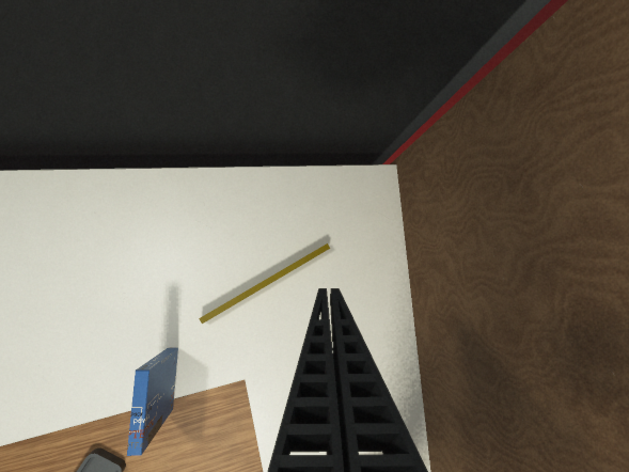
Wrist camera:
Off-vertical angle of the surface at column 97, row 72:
0 degrees
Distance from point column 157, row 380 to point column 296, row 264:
0.246 m
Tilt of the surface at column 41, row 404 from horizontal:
0 degrees
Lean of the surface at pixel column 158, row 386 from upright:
0 degrees
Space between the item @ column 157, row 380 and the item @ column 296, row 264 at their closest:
0.053 m
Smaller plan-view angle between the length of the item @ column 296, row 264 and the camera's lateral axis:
31 degrees
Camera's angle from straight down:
15 degrees
